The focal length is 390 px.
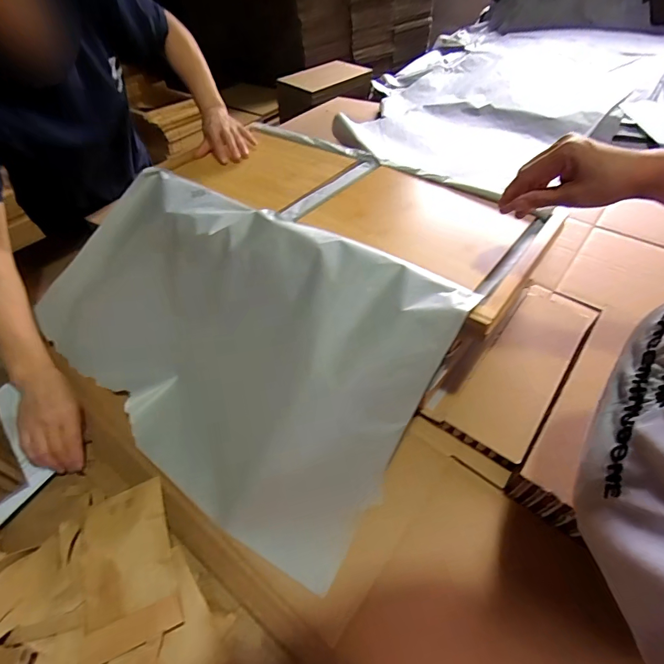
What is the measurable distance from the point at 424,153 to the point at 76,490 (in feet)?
3.93

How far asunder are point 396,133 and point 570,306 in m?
0.79

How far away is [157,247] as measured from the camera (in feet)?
2.08

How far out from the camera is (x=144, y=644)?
40.5cm

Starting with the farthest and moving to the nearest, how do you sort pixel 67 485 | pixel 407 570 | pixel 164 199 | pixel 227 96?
pixel 227 96 > pixel 164 199 > pixel 67 485 > pixel 407 570

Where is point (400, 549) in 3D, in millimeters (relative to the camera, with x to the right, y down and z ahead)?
(82, 259, 463)

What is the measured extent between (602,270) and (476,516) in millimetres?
566

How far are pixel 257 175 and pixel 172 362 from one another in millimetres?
389

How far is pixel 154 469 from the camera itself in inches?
20.88

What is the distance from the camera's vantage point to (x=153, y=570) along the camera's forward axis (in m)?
0.44

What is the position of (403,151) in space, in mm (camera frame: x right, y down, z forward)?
(218, -554, 1194)

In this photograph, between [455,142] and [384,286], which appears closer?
[384,286]

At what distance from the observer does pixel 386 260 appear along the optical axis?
50.3 centimetres

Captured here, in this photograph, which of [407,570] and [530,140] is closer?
[407,570]

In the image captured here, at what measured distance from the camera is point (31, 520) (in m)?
0.53

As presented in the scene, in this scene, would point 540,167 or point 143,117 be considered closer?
point 540,167

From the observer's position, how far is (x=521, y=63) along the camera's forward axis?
1.66 meters

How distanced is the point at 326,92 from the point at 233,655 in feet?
6.27

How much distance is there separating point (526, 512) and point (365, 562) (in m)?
0.21

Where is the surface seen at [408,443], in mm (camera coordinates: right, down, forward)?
(107, 156, 544)

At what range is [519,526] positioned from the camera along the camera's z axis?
472 mm

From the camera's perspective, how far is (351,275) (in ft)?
1.67

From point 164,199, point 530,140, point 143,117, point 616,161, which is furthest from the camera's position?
point 143,117
